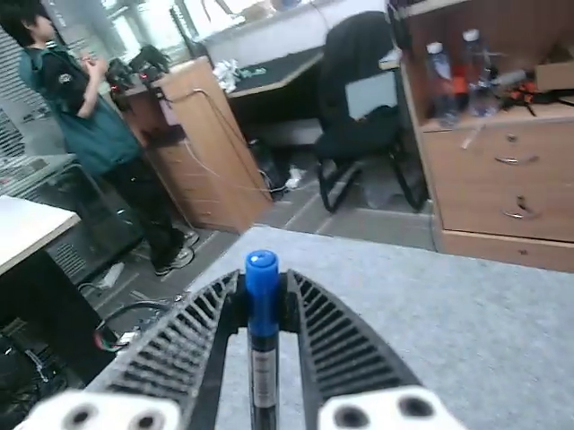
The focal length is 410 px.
<question>Does the point at (212, 248) lie farther from the camera than the point at (343, 282)? Answer yes or no.</question>
<answer>yes</answer>
<question>Which object, the point at (430, 208) or the point at (188, 324), has more distance to the camera?</question>
<answer>the point at (430, 208)</answer>
<question>Let me check the distance from the point at (165, 208) to the point at (509, 224). Use meters.</question>
<answer>1.6 m</answer>
<question>Which one is more distant from the lens: the point at (165, 208) or the point at (509, 224)?</question>
<answer>the point at (165, 208)</answer>
<question>Find the distance between the point at (252, 149) and the camera. Use meters.</question>
<answer>2.2 m</answer>
